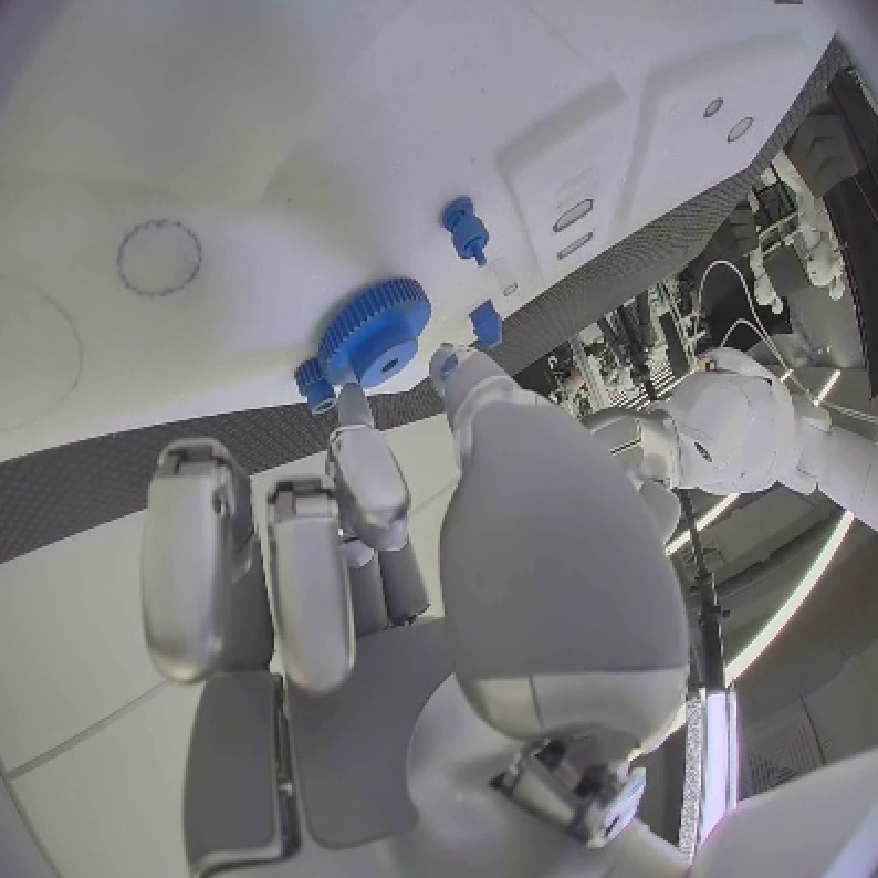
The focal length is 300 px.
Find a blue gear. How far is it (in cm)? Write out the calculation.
Location: (372, 337)
Edge pixels: (330, 380), (422, 288)
Size in the image = √((422 - 330)² + (380 - 288)²) = 130 px
Physical size ≈ 5.7 cm
Distance from the camera = focal length × physical size / size in the image = 300 × 5.7 / 130 = 13.2 cm
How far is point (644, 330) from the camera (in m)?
0.590
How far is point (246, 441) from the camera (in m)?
0.188
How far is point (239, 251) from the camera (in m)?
0.067
